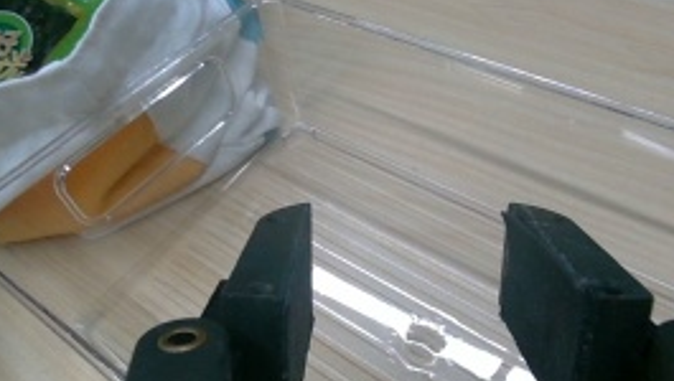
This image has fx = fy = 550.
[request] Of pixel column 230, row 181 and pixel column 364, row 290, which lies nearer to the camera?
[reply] Pixel column 364, row 290.
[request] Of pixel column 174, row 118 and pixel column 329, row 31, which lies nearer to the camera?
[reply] Pixel column 174, row 118.
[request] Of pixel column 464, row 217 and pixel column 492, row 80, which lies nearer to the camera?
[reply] Pixel column 464, row 217.
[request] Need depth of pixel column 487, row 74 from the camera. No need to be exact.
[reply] Roughly 31 centimeters.
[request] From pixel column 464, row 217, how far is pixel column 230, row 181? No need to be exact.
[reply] Roughly 12 centimeters.
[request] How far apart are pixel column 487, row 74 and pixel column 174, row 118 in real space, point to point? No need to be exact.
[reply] Roughly 17 centimeters.
